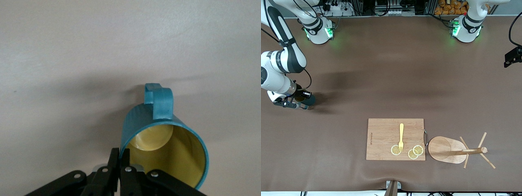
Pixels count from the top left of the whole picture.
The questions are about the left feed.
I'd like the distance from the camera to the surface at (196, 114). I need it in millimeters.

241mm

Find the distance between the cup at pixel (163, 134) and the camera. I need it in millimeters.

214mm

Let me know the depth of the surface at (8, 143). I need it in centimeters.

26.5cm

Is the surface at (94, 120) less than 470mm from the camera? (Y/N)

Y

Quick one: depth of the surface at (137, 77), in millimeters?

229mm

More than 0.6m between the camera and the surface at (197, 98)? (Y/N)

N

